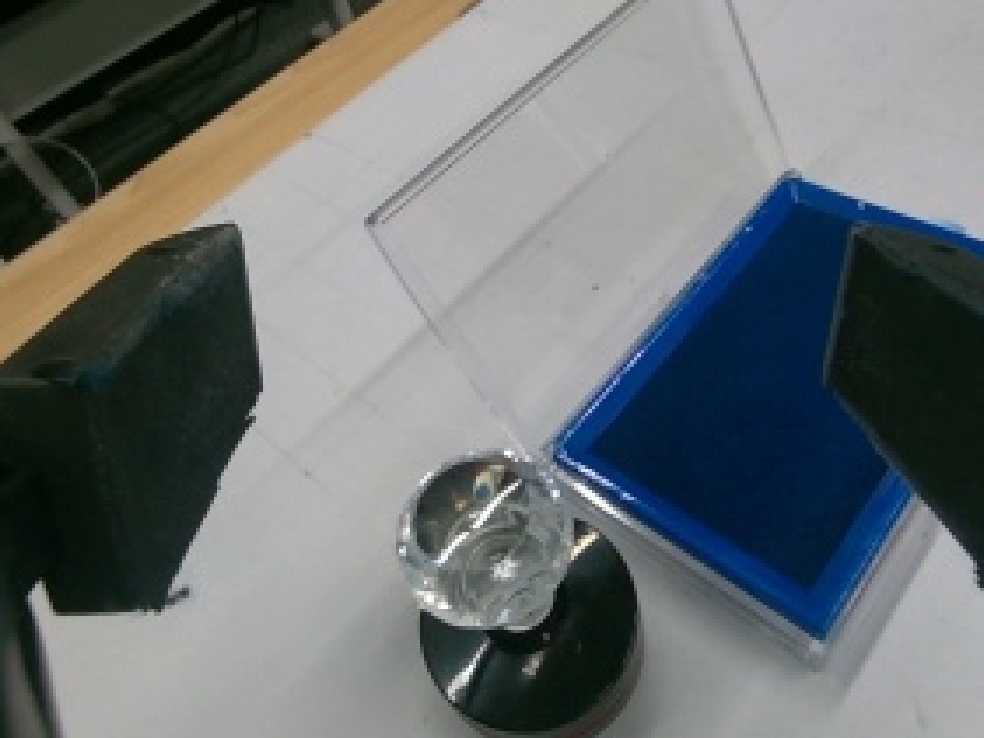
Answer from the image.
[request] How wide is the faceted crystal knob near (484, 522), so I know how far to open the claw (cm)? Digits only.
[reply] 3.3
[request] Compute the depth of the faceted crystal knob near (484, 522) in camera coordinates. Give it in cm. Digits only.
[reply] 14.5
